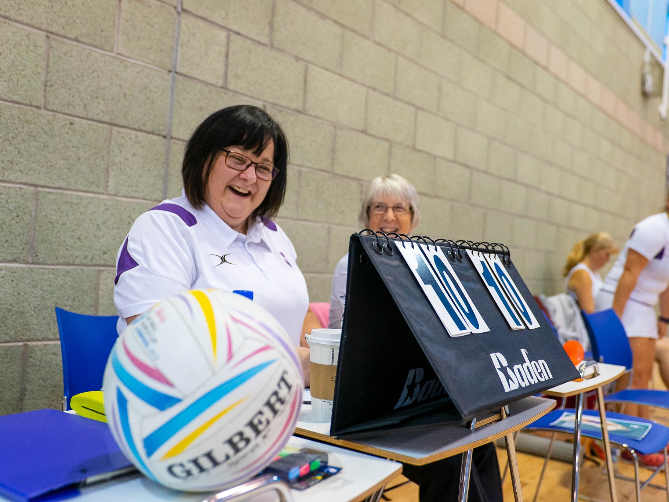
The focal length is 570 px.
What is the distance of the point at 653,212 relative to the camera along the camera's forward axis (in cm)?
718

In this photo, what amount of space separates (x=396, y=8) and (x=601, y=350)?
2.06 meters

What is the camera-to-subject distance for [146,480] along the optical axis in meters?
0.70

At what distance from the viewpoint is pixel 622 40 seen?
6.07 metres

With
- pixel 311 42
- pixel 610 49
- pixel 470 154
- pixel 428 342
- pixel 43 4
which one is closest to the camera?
pixel 428 342

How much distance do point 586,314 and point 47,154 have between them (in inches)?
89.8

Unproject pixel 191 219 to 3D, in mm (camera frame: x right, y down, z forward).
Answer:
(-350, -78, 1378)

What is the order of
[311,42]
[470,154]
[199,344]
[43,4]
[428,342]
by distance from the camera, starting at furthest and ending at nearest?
[470,154], [311,42], [43,4], [428,342], [199,344]

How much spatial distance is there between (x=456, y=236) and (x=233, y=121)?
2.58 meters

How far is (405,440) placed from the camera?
957mm

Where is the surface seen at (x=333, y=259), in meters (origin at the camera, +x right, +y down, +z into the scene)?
(-0.01, 0.04, 2.88)

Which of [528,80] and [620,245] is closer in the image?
[528,80]

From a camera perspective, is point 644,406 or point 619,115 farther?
point 619,115

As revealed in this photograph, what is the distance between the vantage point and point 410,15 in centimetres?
325

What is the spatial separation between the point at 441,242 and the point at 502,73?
3410 mm

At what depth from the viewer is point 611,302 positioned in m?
3.58

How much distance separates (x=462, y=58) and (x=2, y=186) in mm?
2932

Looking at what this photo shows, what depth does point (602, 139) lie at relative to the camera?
577 centimetres

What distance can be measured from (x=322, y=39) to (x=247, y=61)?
1.66ft

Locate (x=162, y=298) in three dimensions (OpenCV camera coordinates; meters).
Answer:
(-0.37, 0.10, 1.21)

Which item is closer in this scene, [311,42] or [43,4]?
[43,4]

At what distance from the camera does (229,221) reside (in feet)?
4.81

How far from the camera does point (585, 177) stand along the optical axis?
217 inches
